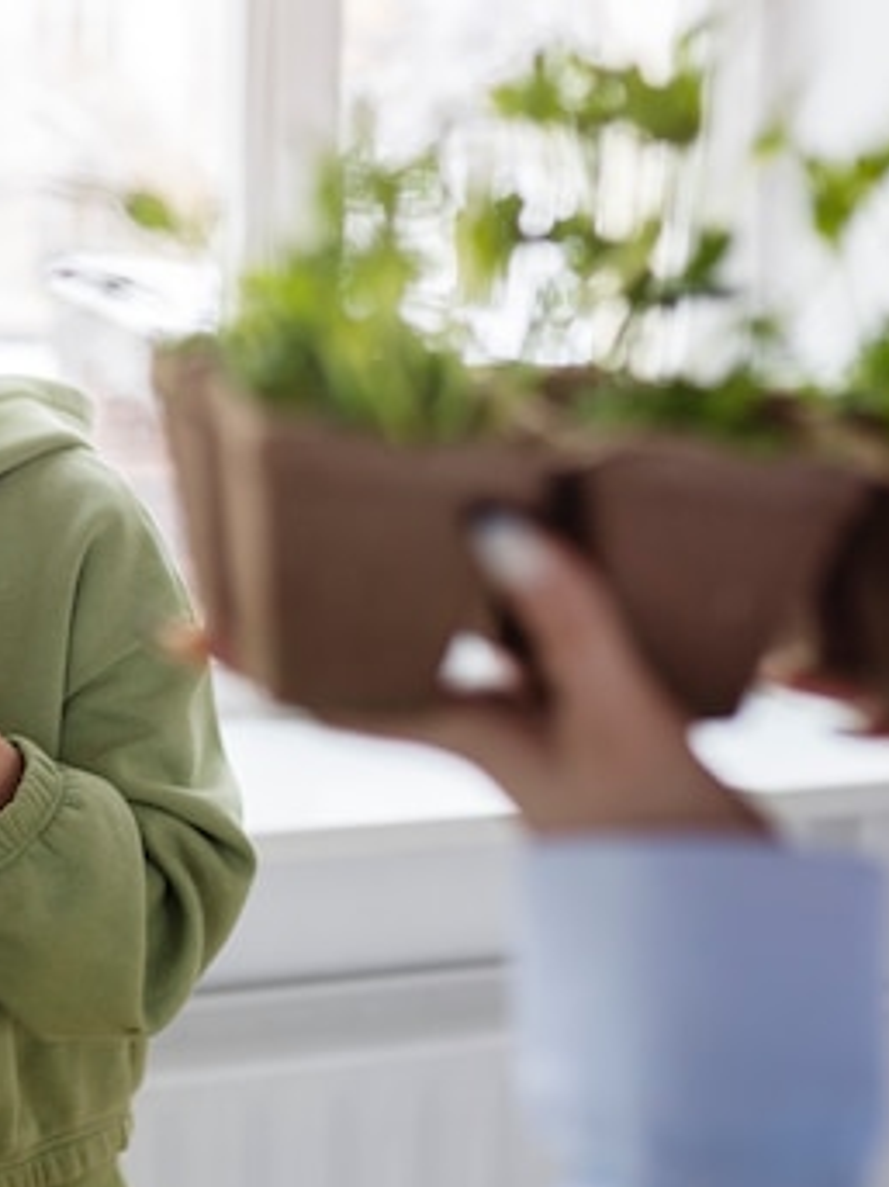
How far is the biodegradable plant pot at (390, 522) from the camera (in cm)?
66.8
